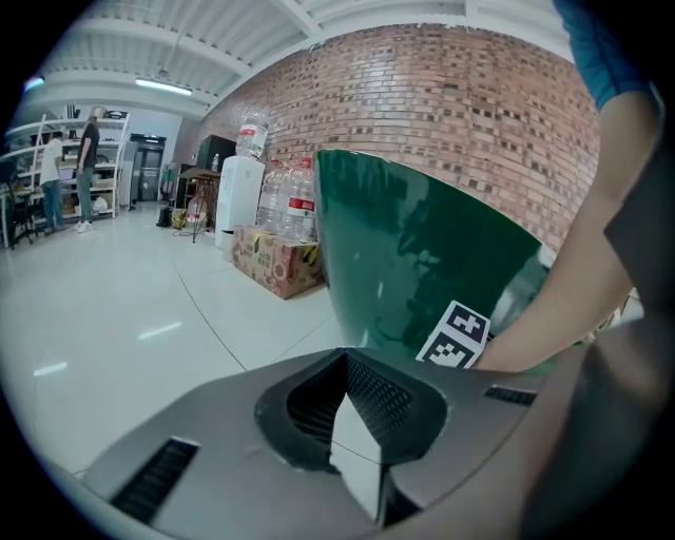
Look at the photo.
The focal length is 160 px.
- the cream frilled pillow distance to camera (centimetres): No cream frilled pillow in this image.
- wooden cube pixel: No wooden cube in view.
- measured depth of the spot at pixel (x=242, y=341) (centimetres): 51.3
